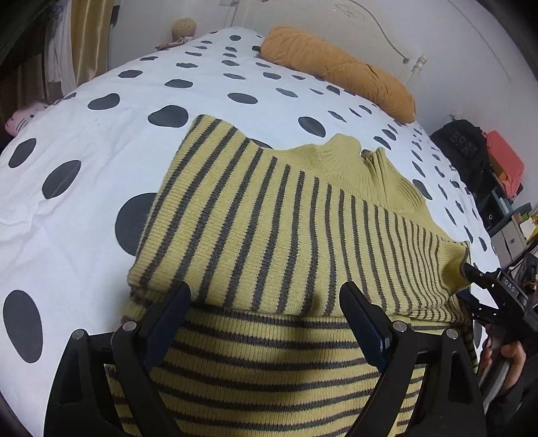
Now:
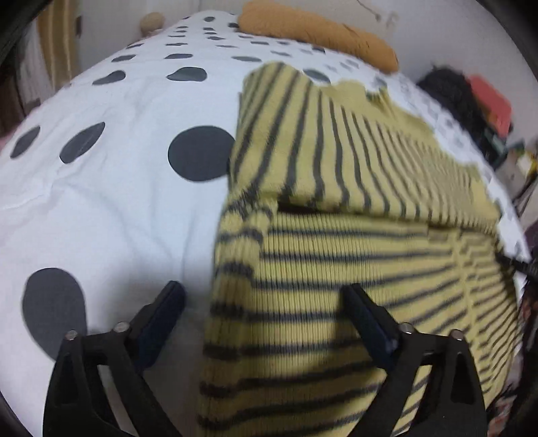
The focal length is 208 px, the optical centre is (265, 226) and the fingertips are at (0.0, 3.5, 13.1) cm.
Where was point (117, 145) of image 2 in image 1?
[80, 195]
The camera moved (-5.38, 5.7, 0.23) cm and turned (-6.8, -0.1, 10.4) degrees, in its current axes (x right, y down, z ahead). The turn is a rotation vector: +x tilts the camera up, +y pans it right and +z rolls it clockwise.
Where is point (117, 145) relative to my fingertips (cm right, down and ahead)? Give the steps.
Match in image 1: (80, 195)
Lens distortion: too large to triangulate
Depth by eye ≈ 13.9 cm
Right of the camera ≈ -13.1 cm
Down from the camera ≈ -7.1 cm
From the fingertips = (right, down, depth) - fingertips = (-13.1, -7.1, 13.9) - (0.0, 3.5, 13.1) = (-13.1, -10.6, 0.8) cm
Between the fingers? no
